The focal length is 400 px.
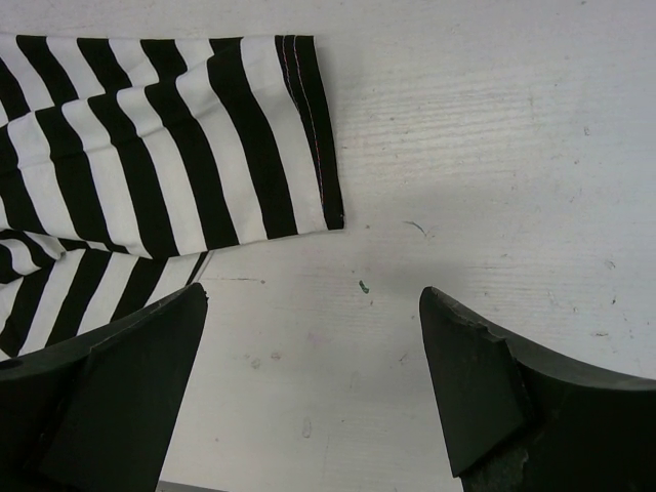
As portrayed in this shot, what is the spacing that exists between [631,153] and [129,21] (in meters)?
0.281

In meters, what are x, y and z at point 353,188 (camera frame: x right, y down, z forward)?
(0.014, -0.035, 0.222)

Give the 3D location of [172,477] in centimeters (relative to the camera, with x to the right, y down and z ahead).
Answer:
(-11.5, 16.6, 29.2)

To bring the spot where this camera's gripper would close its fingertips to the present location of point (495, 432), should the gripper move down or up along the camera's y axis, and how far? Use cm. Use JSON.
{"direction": "down", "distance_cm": 2.1}

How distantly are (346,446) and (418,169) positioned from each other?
17.5 cm

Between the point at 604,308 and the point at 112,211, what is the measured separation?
10.96 inches

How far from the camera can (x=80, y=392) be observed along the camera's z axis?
7.6 centimetres

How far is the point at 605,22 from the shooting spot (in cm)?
18.0

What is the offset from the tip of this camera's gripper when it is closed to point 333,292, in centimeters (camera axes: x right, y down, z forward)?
(0.9, 0.7, 8.7)

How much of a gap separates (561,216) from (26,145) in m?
0.304

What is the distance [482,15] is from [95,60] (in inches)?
8.78

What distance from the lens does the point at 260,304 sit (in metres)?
0.249

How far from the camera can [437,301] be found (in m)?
0.128

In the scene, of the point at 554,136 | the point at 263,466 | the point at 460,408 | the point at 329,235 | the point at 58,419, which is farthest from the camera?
the point at 263,466

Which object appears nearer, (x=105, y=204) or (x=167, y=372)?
(x=167, y=372)

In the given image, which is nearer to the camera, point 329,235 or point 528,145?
point 528,145

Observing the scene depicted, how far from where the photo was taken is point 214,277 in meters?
0.253

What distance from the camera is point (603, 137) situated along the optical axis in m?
0.189

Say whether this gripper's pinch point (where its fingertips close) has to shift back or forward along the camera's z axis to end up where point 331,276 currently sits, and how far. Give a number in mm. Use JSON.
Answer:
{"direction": "forward", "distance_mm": 85}

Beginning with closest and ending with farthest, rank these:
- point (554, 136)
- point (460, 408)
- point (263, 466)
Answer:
point (460, 408) < point (554, 136) < point (263, 466)

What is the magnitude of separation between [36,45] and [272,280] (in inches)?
8.30

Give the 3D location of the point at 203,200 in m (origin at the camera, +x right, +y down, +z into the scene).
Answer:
(-0.075, -0.031, 0.240)

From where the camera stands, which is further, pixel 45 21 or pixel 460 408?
pixel 45 21

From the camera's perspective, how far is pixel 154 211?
0.242 metres

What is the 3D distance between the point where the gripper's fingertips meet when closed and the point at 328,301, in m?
0.089

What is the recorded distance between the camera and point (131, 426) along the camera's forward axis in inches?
3.76

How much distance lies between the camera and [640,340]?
20.0 cm
